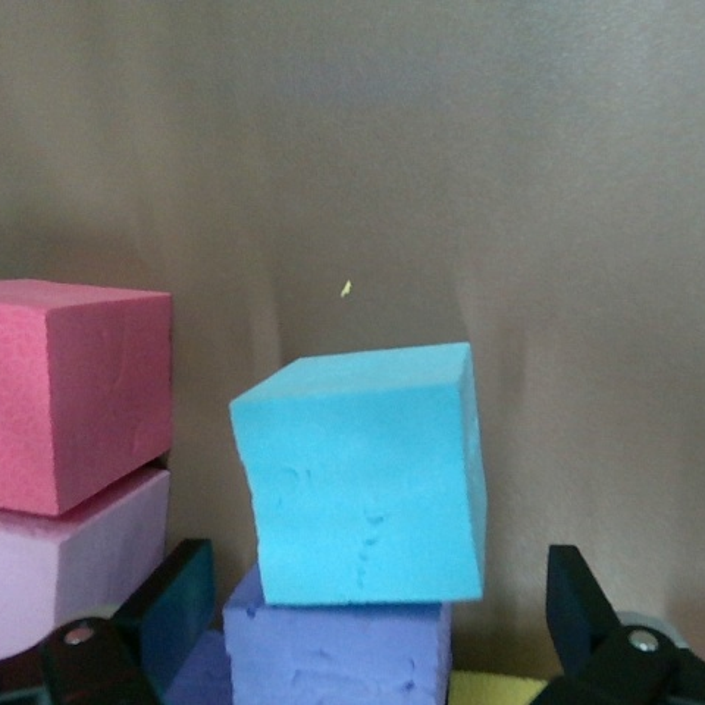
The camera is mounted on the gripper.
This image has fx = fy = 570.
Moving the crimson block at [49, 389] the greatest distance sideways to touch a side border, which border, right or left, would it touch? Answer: right
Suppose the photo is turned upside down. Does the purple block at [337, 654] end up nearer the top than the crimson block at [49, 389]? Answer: yes
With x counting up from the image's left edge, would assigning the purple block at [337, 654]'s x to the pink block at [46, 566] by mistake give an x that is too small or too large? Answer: too large
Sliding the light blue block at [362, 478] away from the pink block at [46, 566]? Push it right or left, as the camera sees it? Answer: right
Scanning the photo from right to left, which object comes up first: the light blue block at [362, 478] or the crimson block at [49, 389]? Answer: the light blue block
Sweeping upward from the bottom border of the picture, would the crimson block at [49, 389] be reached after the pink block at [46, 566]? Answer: yes
